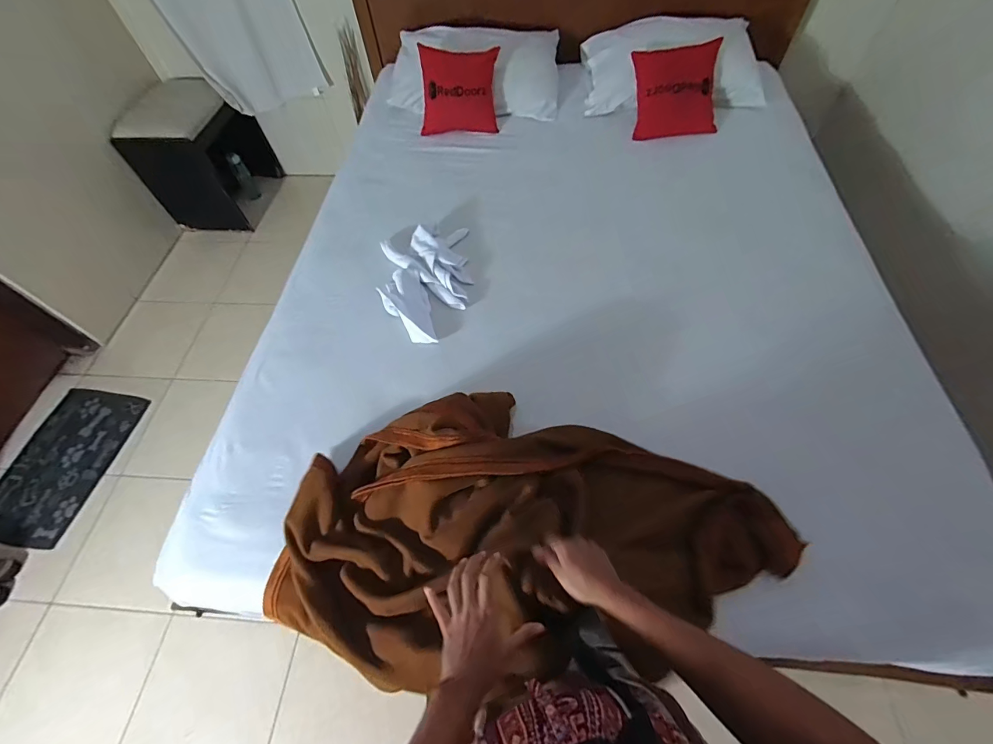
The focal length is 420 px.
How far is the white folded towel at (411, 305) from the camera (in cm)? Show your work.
Edge pixels: (393, 273), (437, 342)
Real size ≈ 20.5 cm
Size in the image = √((437 − 393)² + (342 − 273)²) = 82 px
Depth = focal length × real size / size in the image = 420 × 20.5 / 82 = 105.0 cm
